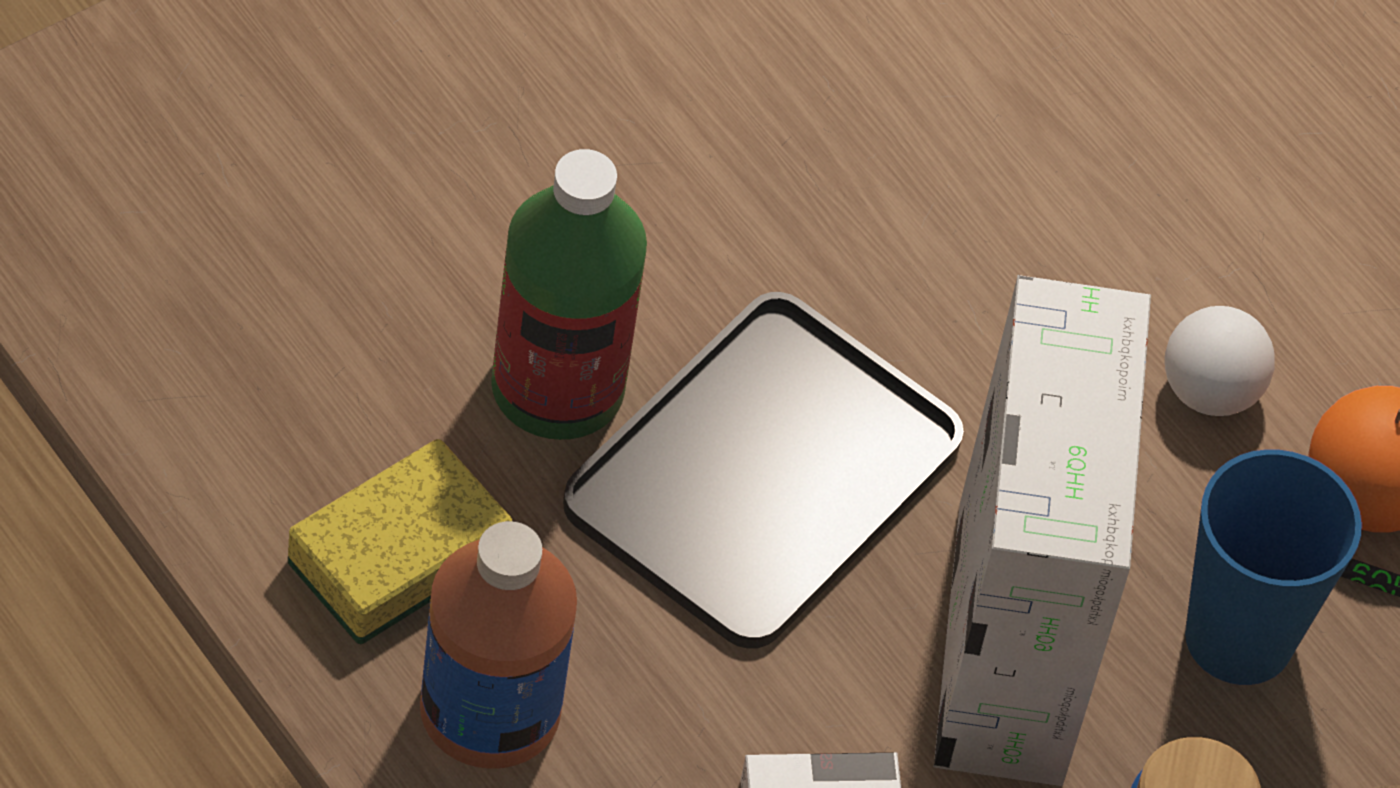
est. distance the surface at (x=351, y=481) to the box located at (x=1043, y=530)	0.40 m.
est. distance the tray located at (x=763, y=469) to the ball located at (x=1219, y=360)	0.24 m.
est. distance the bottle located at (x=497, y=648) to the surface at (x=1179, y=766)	0.33 m.
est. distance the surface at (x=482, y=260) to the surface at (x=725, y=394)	0.15 m.
